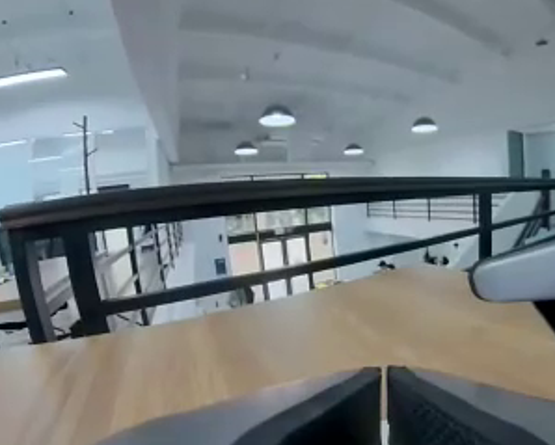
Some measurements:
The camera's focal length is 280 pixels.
Quick one: depth of the surface at 477,343, in cm?
Answer:
I'd say 30 centimetres.
Report the depth value at the surface at 431,32. Answer in cm.
Answer:
Approximately 381 centimetres.
In terms of distance to the camera, which is greater: the surface at 423,140 or the surface at 390,185?
Answer:
That would be the surface at 423,140.
Which has more distance from the camera: the surface at 213,380 or the surface at 531,67?
Answer:
the surface at 531,67
how far apart the surface at 213,380 and the surface at 431,32
Answer in cm.
Answer:
It's about 556 centimetres.
Estimate the distance between the camera and the surface at 492,170. Answer in cm.
Answer:
Looks like 497 centimetres.
